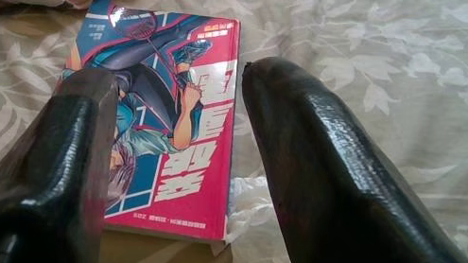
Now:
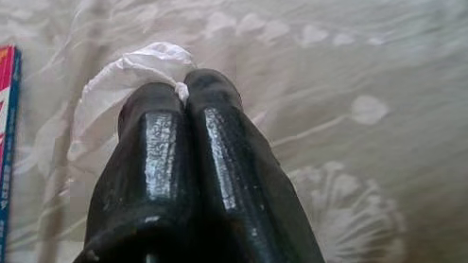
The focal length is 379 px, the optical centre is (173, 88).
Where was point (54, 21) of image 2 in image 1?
[268, 6]
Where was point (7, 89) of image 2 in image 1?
[234, 61]
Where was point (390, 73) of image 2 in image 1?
out of view
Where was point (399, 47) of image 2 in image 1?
out of view
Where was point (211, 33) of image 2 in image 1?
[414, 73]
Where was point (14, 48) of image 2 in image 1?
[239, 24]
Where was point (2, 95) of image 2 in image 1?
[231, 64]
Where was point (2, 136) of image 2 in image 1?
[232, 101]
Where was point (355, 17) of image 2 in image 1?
out of view
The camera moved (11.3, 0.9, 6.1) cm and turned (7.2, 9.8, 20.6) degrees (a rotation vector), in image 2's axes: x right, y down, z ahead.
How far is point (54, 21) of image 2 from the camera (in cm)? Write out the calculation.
In image 1: (268, 6)
Lens distortion: small
Corrected for the turn = (268, 6) rotated by (-7.2, -9.8, -20.6) degrees = (176, 40)
Disparity in x = 176 - 54 = 122 px
Pixels from centre = 176 - 173 = 3 px
Depth = (focal length · move right - pixels from centre · move ahead) / disparity = (379 · 11.3 - 3 · 6.1) / 122 = (4282.7 - 18.3) / 122 = 4264.4 / 122 = 35.0 cm
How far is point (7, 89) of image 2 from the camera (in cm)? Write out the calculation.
In image 1: (234, 61)
Lens distortion: small
Corrected for the turn = (234, 61) rotated by (-7.2, -9.8, -20.6) degrees = (165, 100)
Disparity in x = 165 - 7 = 158 px
Pixels from centre = 165 - 173 = -8 px
Depth = (focal length · move right - pixels from centre · move ahead) / disparity = (379 · 11.3 - (-8) · 6.1) / 158 = (4282.7 - (-48.8)) / 158 = 4331.5 / 158 = 27.4 cm
